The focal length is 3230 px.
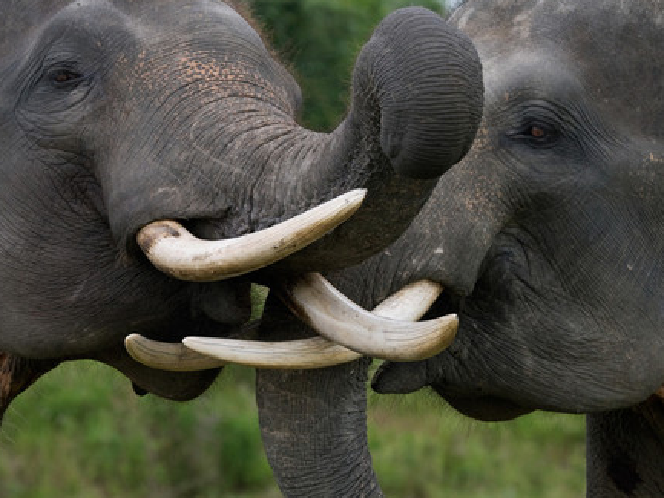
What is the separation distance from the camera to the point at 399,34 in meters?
6.45

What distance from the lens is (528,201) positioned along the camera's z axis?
8.18 meters

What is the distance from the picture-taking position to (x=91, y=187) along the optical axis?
7.72 meters

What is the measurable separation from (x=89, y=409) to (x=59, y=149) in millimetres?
13422

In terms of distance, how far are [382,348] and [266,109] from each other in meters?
0.89

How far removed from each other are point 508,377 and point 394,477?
1192 cm

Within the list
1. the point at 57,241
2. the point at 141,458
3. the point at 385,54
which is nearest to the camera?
the point at 385,54

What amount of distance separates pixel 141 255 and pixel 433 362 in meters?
1.08

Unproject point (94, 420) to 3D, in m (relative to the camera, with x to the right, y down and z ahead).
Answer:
(-1.53, 1.11, 20.79)

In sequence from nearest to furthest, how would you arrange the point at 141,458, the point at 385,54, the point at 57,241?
the point at 385,54 → the point at 57,241 → the point at 141,458

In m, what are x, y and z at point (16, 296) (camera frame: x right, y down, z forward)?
(-0.76, 0.12, 7.82)

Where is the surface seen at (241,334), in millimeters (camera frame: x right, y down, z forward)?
(-211, 200, 7520)

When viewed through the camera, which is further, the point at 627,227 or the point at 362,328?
the point at 627,227

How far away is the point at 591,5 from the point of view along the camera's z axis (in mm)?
8544

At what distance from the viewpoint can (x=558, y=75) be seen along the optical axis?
825 cm

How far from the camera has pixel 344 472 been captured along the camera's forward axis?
761 cm

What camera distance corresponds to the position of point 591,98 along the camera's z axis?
8.29 metres

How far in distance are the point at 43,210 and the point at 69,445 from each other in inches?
496

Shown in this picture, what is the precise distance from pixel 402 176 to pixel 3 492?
1318cm

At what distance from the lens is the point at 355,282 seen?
7.62m

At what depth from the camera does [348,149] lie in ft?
22.0

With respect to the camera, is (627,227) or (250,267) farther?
(627,227)

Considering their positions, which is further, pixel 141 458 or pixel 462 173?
pixel 141 458
